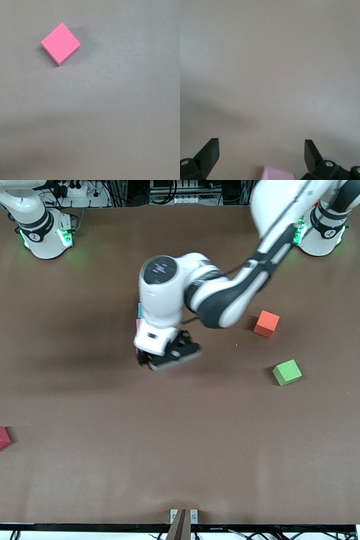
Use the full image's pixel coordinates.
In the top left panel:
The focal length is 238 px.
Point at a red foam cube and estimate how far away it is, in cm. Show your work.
Position in the image: (61, 43)
Opposite edges: (49, 54), (71, 33)
Span in pixels = √((71 − 49)² + (54 − 33)²) = 30 px
True span ≈ 6.2 cm
Distance from the camera = focal length × true span / span in pixels = 238 × 6.2 / 30 = 49.2 cm
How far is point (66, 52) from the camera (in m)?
0.490
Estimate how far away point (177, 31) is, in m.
0.530
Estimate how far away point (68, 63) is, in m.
0.552
